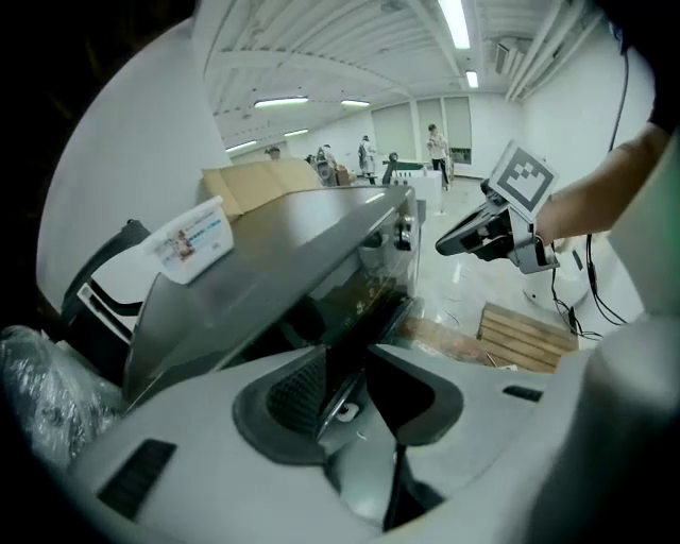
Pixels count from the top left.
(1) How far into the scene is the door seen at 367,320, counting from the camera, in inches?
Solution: Somewhere near 9 in.
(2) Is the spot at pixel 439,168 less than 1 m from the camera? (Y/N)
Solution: N
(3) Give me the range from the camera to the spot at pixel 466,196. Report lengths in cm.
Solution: I'd say 307 cm.
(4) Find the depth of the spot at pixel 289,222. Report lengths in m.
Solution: I'd say 0.25 m.
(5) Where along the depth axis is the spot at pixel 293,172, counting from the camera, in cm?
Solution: Roughly 74 cm from the viewpoint.
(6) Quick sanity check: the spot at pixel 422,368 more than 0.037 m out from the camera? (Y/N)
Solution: Y
